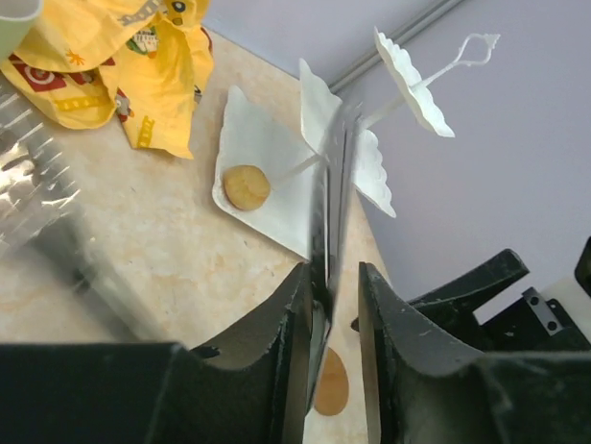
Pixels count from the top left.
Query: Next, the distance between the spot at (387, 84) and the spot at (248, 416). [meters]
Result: 0.961
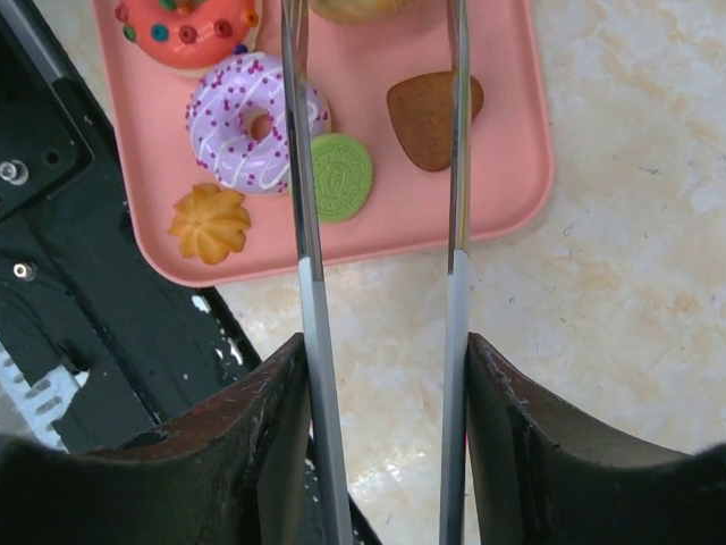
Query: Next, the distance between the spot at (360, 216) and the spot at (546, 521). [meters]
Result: 0.210
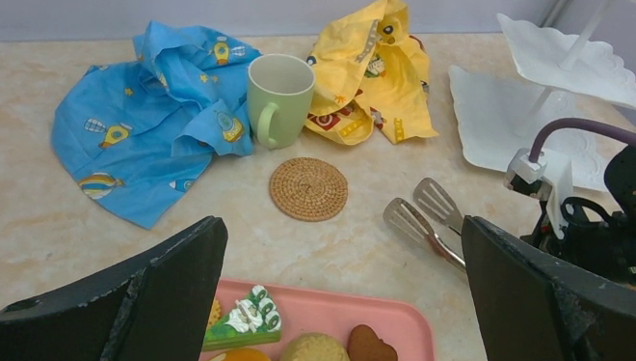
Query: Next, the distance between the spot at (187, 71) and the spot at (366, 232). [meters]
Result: 0.292
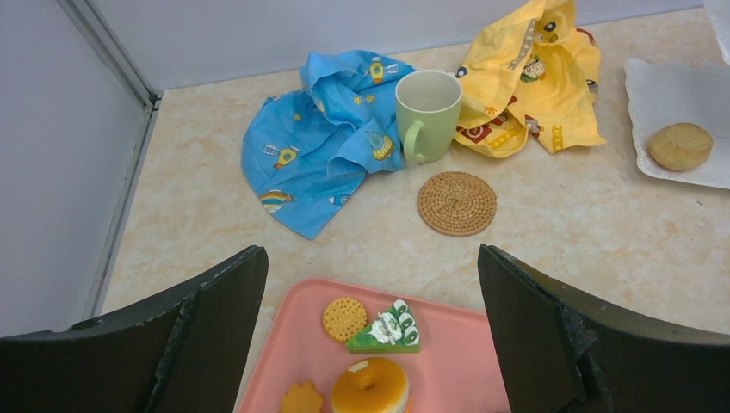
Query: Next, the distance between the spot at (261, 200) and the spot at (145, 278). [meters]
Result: 0.167
